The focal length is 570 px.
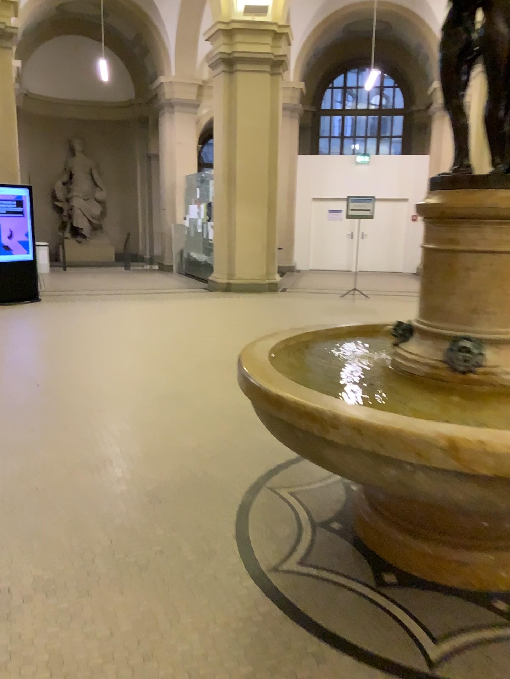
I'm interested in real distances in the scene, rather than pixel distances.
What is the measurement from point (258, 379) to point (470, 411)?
0.78 m

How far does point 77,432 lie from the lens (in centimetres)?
364

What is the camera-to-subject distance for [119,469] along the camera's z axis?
312cm

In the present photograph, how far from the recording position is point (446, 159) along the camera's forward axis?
2211 millimetres

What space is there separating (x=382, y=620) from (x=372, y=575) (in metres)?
0.27

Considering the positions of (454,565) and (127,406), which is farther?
(127,406)

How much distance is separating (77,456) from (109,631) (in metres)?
1.52

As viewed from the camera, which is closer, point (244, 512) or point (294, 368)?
point (244, 512)

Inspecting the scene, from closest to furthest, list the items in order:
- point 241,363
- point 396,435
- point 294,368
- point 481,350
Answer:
point 396,435 → point 481,350 → point 241,363 → point 294,368

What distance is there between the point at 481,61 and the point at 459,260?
728mm

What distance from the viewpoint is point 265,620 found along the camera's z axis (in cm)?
196

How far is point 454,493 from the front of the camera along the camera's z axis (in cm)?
160

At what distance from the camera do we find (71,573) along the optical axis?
2.21m

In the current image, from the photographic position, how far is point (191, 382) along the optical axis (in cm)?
468

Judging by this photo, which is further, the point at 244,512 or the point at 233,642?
the point at 244,512

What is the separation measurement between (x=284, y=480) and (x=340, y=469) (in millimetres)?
1222

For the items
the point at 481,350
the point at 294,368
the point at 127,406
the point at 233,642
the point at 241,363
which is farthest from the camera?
the point at 127,406

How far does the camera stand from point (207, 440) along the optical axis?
3.56 metres

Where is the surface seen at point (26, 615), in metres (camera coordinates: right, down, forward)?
(-0.79, 0.99, 1.97)

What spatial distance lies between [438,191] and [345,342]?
3.54ft

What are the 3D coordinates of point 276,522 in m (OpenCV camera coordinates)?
(0.10, 0.88, 2.61)

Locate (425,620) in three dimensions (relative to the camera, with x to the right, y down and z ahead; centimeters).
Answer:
(60, 101, 197)

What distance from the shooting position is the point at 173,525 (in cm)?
256
